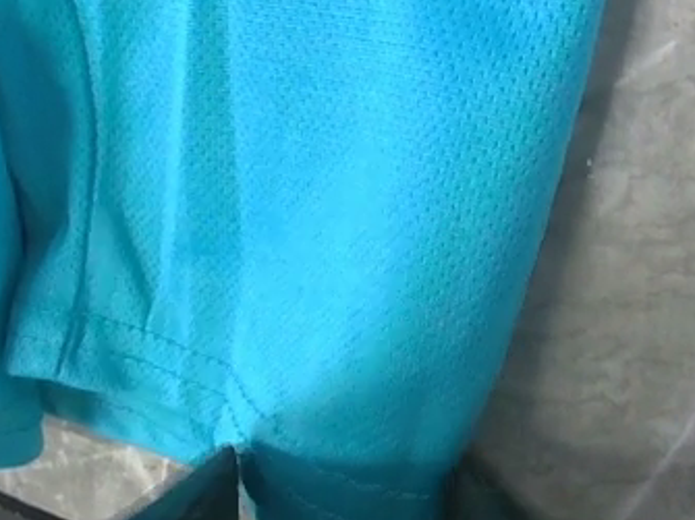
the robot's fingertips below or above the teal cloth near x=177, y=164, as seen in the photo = Below
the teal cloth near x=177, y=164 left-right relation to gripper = Left
